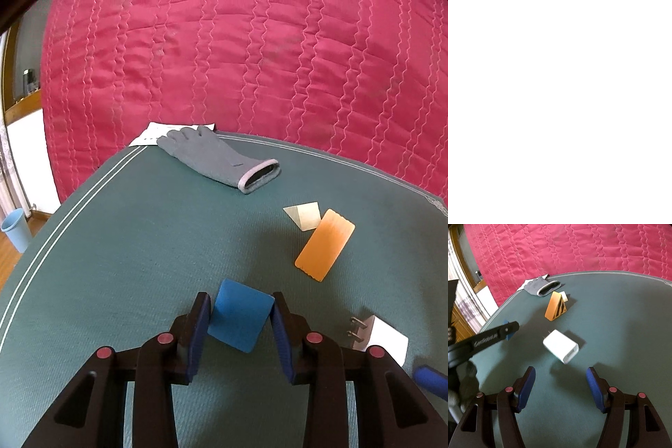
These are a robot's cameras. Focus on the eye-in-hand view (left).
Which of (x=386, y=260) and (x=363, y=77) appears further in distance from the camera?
(x=363, y=77)

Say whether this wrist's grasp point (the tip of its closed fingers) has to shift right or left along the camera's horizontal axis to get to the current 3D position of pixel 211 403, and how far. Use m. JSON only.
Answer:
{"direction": "left", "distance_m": 0.021}

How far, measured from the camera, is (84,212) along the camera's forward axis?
214 mm

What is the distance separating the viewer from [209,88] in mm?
365

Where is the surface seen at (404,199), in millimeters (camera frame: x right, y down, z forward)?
(346, -57, 301)

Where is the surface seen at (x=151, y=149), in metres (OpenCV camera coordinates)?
(-0.125, -0.129, 0.335)

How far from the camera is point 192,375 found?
67mm

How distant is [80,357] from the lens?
10.2 centimetres

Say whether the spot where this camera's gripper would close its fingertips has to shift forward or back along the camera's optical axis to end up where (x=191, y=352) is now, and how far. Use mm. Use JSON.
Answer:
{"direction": "back", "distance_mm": 55}

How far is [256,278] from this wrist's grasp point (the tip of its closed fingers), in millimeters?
41

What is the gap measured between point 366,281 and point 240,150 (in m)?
0.28

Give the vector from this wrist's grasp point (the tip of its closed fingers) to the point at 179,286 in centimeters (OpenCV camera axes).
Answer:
(-4.5, 0.2, 2.9)

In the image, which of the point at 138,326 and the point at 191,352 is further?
the point at 138,326

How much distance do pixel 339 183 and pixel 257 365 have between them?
0.955 feet

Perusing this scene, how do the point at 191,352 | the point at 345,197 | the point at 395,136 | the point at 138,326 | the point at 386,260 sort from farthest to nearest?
the point at 395,136, the point at 345,197, the point at 386,260, the point at 138,326, the point at 191,352

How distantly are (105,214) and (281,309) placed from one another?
207 millimetres

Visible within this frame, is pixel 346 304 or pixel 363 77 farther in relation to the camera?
pixel 363 77

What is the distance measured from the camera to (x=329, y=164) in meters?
0.35

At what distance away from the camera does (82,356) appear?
104 millimetres

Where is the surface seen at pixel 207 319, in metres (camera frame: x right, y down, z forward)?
(-0.010, 0.053, 0.110)

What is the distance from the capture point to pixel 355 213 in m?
0.24

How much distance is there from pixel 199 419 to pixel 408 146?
0.60 meters

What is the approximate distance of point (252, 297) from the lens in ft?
0.34

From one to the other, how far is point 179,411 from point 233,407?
0.03 meters

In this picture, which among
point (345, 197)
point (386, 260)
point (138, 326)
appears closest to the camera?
point (138, 326)

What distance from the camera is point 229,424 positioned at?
83 mm

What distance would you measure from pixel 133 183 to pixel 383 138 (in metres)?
0.50
